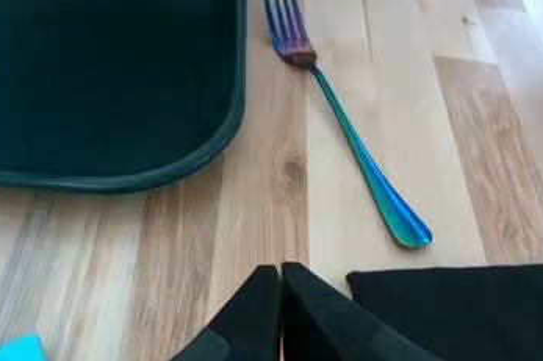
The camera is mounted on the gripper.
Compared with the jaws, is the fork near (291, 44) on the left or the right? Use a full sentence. To grasp the fork near (291, 44), the jaws have to slide right.
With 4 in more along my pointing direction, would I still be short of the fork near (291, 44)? Yes
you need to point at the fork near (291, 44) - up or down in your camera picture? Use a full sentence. In my own camera frame, to point at the fork near (291, 44) I have to go up.
